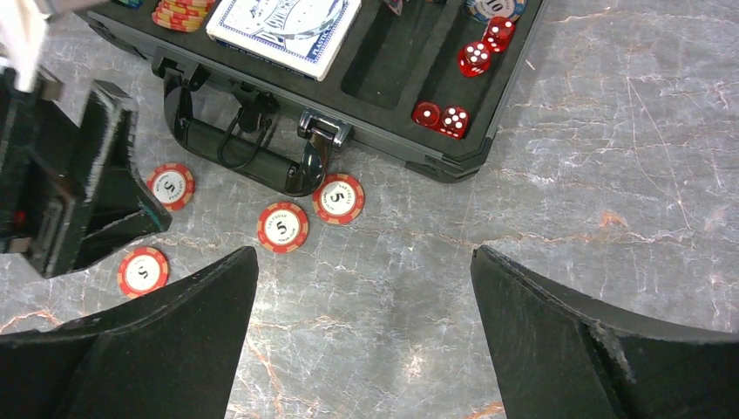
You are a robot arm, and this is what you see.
Advance the TCP 0.32 m along its approach direction: would it remain short of the case at (393, 70)?
Answer: no
how much do we shift the wrist sideways to center the fingers on the case at (393, 70)
In metres, please.
Answer: 0.021 m to the right.
How far left/right must the TCP travel to sit in line with the handle at (288, 176)? In metres, please.
Answer: Probably 0.056 m to the left.
Which direction, left or right, aligns the end effector with the red chip at (145, 265)?
Answer: The red chip at (145, 265)? left.
